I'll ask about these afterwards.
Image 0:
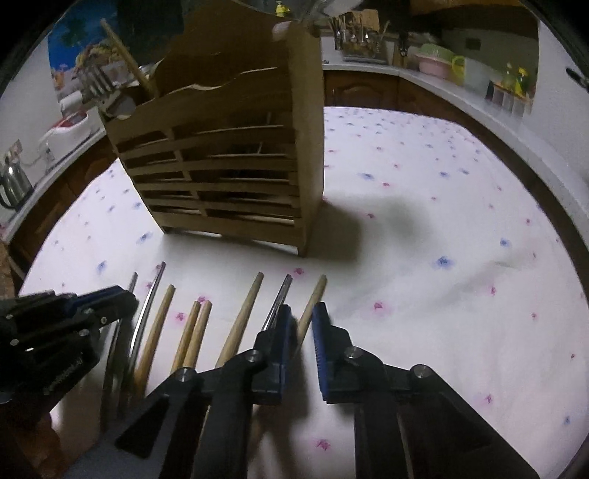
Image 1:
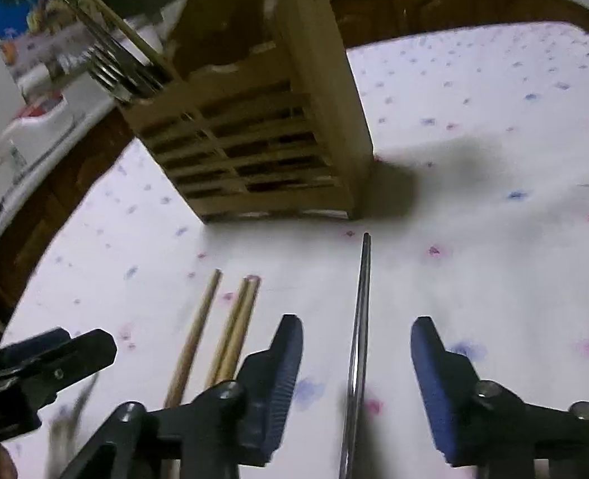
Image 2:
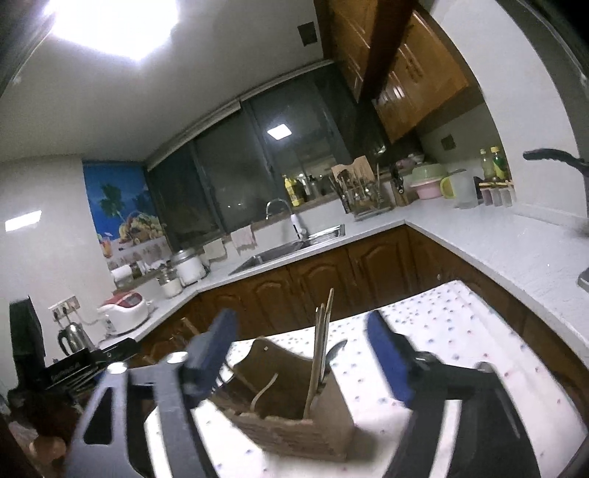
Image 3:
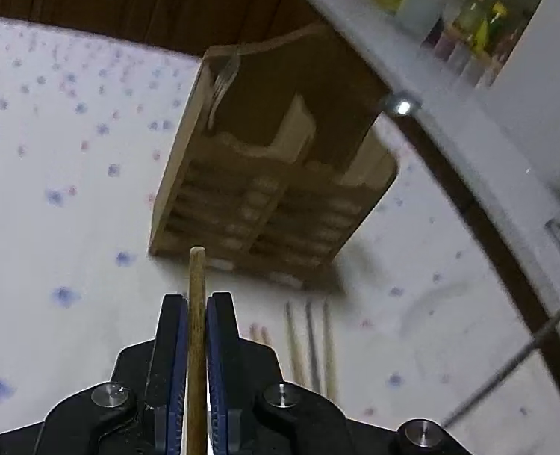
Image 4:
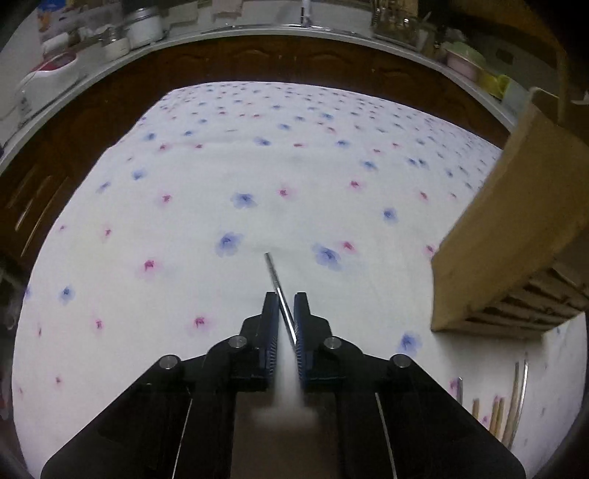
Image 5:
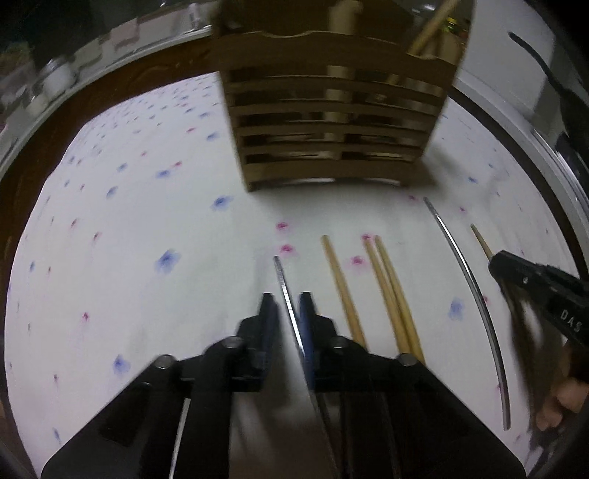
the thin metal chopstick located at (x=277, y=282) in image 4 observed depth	5.2 inches
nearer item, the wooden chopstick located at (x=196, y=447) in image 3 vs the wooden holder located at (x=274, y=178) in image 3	the wooden chopstick
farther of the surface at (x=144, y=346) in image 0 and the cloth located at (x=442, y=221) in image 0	the cloth located at (x=442, y=221) in image 0
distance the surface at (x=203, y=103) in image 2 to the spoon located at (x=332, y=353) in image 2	86.9 inches
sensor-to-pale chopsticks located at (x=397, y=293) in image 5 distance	5.0 inches
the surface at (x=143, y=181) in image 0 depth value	5.5 inches
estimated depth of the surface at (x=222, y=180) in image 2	80.1 inches
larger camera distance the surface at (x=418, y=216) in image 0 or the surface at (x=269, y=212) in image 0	the surface at (x=418, y=216) in image 0
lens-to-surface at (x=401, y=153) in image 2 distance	64.5 inches
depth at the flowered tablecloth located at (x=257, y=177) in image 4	7.0 inches
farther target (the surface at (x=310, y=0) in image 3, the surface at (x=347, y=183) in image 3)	the surface at (x=310, y=0) in image 3
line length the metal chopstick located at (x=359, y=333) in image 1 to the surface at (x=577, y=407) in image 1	4.3 inches
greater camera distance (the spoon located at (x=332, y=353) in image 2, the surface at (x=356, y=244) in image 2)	the surface at (x=356, y=244) in image 2
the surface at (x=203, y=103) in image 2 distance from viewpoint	63.0 inches
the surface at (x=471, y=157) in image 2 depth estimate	37.4 inches
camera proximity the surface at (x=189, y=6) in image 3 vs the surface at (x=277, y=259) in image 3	the surface at (x=277, y=259) in image 3
